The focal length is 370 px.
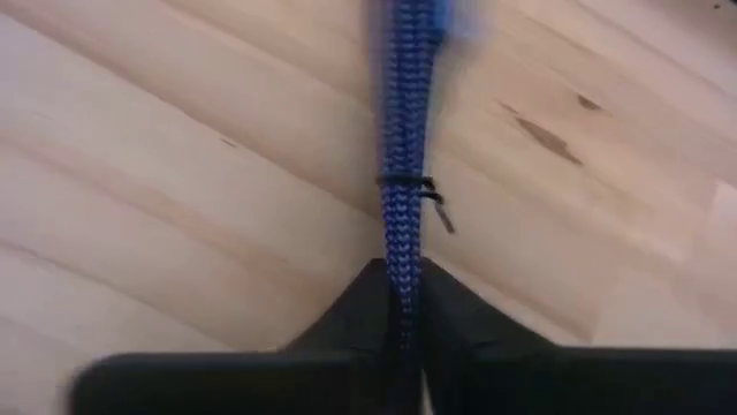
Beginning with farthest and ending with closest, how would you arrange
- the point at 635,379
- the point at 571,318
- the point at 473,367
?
the point at 571,318
the point at 473,367
the point at 635,379

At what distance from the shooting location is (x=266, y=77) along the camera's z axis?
0.102 metres

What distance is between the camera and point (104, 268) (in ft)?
0.307

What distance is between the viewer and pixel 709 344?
120 millimetres

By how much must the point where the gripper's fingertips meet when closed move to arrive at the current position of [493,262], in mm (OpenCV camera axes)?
(27, -3, 1)

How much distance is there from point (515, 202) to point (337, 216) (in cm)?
5.3

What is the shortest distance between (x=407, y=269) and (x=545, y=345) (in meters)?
0.037

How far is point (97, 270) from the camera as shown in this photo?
9.3cm

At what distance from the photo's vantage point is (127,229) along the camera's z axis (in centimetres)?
9.5

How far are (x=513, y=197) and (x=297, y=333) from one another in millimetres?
73

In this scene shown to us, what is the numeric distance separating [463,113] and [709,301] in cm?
10.2

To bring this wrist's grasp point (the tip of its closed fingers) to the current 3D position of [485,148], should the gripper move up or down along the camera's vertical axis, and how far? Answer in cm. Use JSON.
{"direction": "up", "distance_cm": 3.7}

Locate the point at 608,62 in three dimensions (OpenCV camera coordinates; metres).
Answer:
(0.078, -0.047, 0.119)

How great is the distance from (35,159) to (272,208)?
0.194ft

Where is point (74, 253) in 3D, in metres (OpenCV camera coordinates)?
(-0.073, 0.011, 0.093)

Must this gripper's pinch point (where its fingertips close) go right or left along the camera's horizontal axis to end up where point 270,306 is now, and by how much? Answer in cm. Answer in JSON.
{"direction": "left", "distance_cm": 3.6}

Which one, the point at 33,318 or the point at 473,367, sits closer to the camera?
the point at 473,367

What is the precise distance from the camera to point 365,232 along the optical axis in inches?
4.11

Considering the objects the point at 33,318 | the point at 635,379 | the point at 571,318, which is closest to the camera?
the point at 635,379

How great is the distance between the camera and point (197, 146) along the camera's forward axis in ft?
0.324

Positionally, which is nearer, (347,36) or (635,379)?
(635,379)

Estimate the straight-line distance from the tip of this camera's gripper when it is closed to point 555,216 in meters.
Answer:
0.050

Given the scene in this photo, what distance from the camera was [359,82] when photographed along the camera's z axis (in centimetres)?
10.6

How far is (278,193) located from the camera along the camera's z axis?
101 millimetres

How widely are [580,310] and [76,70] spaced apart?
0.511 feet

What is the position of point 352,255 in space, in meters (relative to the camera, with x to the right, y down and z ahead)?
(-0.004, 0.013, 0.103)

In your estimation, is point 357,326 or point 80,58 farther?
point 80,58
